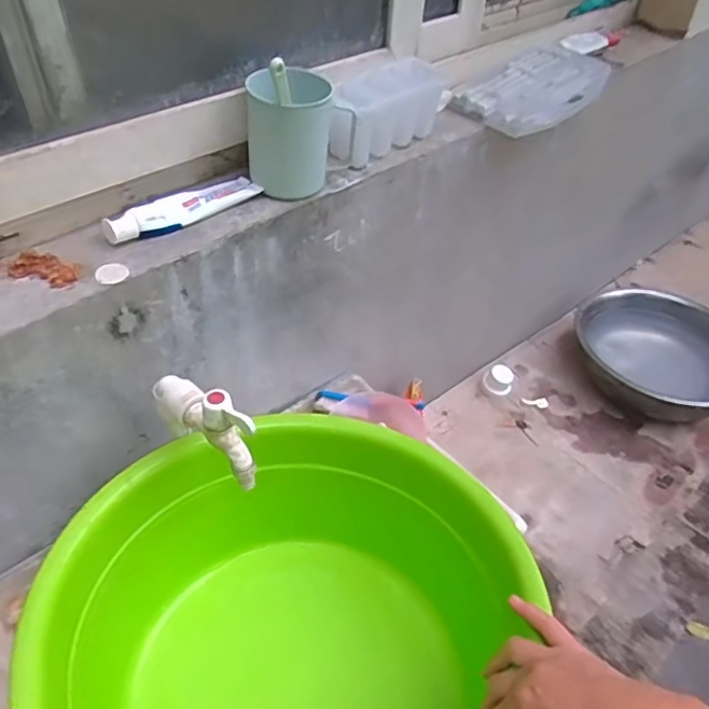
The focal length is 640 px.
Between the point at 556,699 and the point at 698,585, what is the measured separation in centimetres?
85.5

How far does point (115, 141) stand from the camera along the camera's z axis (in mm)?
580

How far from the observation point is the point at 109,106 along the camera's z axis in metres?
0.585

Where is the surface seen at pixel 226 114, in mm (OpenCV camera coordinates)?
(-130, -245, 651)

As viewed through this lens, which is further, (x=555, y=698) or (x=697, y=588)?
(x=697, y=588)

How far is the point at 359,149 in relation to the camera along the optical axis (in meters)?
0.727

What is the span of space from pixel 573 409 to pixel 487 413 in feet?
0.645

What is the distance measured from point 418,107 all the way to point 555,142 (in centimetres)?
35.8

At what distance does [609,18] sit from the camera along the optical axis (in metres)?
1.057

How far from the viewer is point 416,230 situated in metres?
0.864

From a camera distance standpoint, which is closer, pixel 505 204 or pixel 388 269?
pixel 388 269

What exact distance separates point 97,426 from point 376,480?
289 millimetres

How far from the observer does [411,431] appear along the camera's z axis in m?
0.839

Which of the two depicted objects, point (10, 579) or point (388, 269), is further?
point (388, 269)

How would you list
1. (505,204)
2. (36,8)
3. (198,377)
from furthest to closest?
1. (505,204)
2. (198,377)
3. (36,8)

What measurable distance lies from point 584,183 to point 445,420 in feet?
1.691

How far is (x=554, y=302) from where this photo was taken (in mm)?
1397

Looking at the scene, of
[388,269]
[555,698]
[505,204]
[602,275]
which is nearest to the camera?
[555,698]

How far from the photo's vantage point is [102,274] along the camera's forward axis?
0.567 meters

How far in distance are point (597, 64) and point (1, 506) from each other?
3.286ft

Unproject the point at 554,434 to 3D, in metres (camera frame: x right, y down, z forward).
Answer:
(0.385, 0.155, 1.228)

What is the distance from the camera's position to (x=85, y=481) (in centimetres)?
66.7

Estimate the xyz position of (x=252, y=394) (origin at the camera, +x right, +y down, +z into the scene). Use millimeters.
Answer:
(-128, 51, 801)
